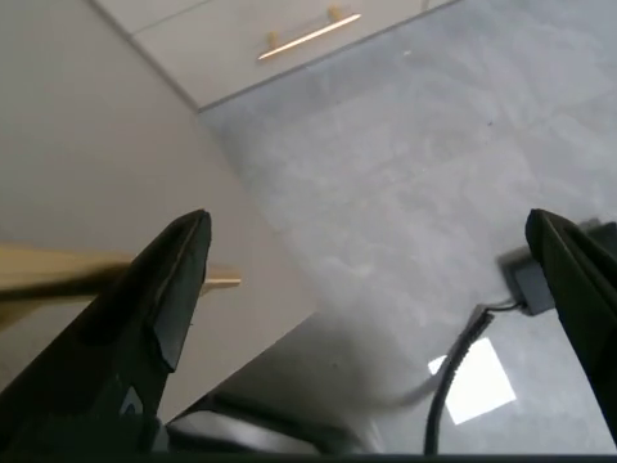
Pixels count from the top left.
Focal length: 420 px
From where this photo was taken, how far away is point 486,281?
It's roughly 69.7cm from the lens.
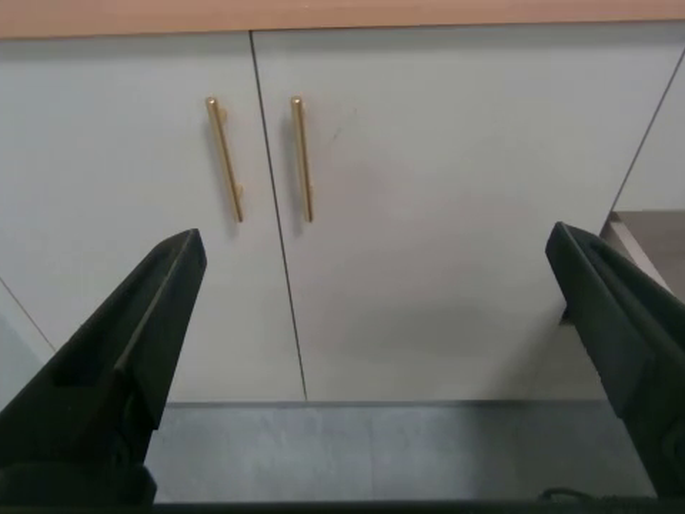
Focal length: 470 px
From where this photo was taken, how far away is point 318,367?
It's roughly 74.4cm from the lens.
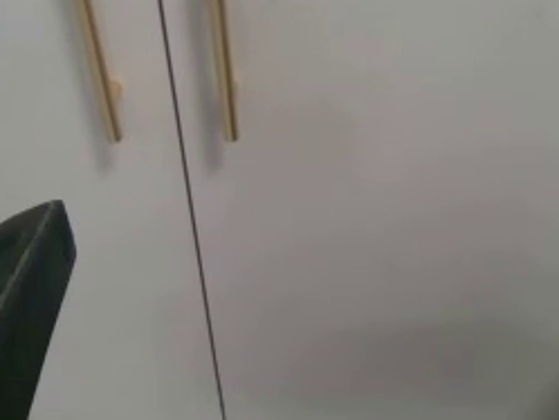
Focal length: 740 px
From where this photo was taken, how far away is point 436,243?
It's roughly 57.6cm from the lens.
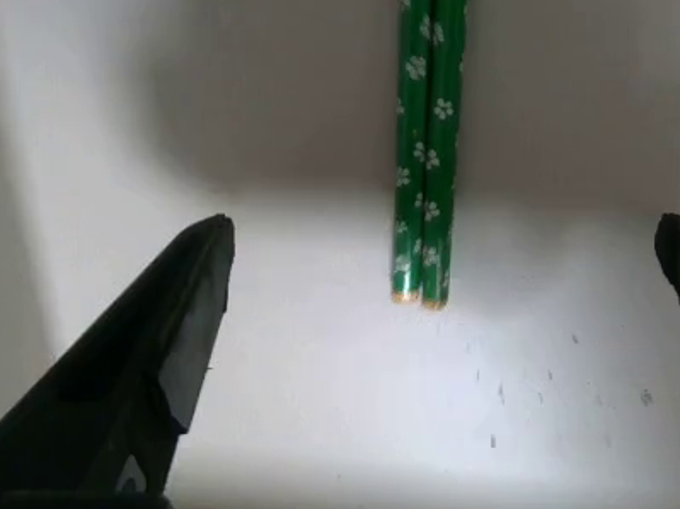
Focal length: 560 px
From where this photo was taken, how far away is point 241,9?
It's roughly 12.5cm from the lens.
